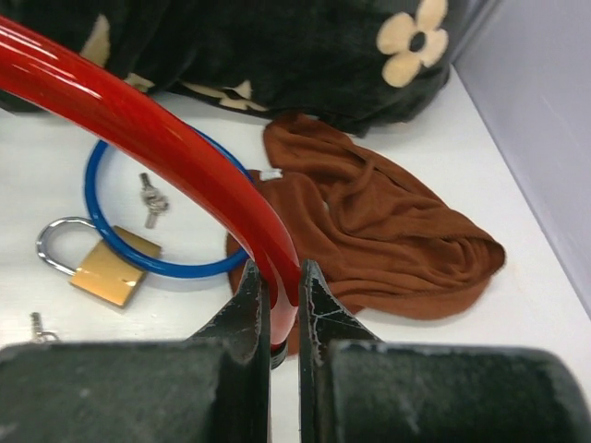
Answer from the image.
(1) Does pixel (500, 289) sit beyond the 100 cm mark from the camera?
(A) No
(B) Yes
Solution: A
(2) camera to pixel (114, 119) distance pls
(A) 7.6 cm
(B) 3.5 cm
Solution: A
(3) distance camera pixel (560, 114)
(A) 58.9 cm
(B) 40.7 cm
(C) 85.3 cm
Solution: A
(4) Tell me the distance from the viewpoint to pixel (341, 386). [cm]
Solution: 3.2 cm
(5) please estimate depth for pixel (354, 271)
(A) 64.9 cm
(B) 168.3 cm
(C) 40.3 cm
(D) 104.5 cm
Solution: C
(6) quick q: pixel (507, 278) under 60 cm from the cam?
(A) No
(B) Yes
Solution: B
